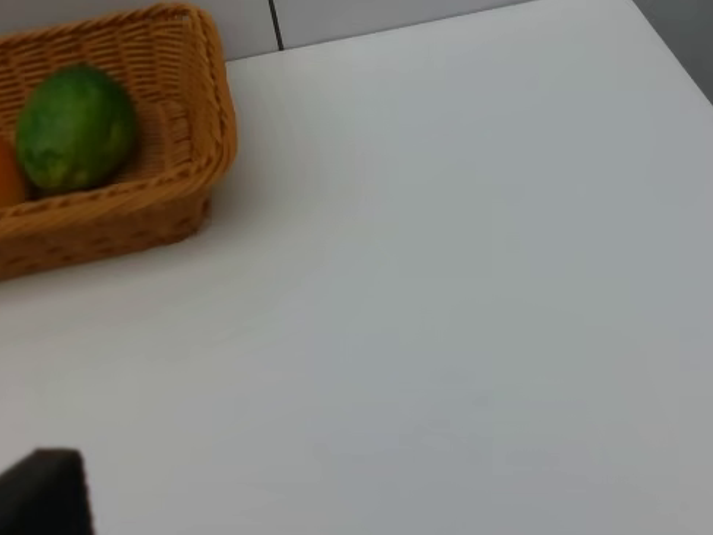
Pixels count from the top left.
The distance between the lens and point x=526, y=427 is 0.43 m.
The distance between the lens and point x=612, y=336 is 0.46 m.
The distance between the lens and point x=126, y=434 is 0.46 m.
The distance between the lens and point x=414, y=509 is 0.41 m.
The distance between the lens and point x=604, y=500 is 0.40 m.
